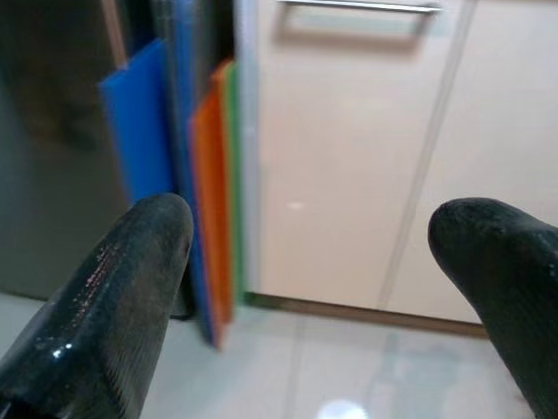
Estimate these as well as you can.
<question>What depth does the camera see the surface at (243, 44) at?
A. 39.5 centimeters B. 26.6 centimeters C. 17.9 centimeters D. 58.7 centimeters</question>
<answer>D. 58.7 centimeters</answer>
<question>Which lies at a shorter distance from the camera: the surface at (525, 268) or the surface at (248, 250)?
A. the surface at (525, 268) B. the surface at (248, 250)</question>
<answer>A. the surface at (525, 268)</answer>
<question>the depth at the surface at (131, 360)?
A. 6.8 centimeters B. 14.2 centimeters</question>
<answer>A. 6.8 centimeters</answer>
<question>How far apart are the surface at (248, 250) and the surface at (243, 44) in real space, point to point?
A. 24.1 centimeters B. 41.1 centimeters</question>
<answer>B. 41.1 centimeters</answer>
